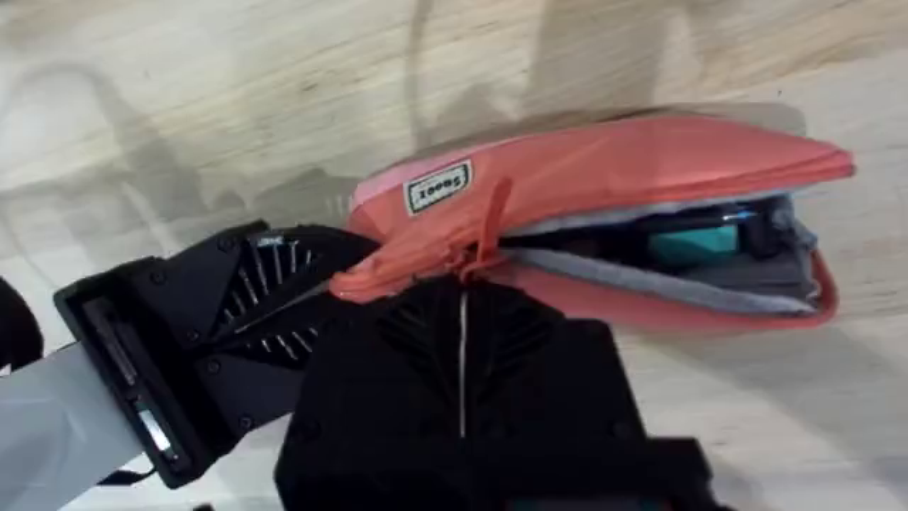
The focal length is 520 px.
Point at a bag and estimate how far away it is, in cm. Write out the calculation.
Pixel: (641, 249)
Opposite edges: (355, 193), (811, 235)
Span in the image = √((811 - 355)² + (235 - 193)²) = 458 px
Real span ≈ 21.9 cm
Depth = focal length · real span / span in the image = 520 · 21.9 / 458 = 24.9 cm
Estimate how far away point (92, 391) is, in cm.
22.1
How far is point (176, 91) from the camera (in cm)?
30.5
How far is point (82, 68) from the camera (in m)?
0.31
